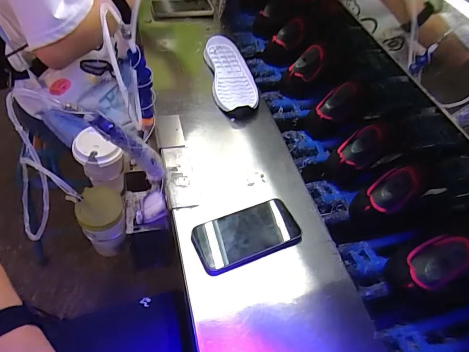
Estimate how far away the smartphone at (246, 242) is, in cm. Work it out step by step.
Edge pixels: (197, 254), (293, 217)
Actual span across the view: about 15.5 cm
Span in the image = sqrt((293 - 197)^2 + (254 - 217)^2) = 103 px
Focal length: about 350 px
Distance from the camera = focal length * actual span / span in the image = 350 * 15.5 / 103 = 52.7 cm
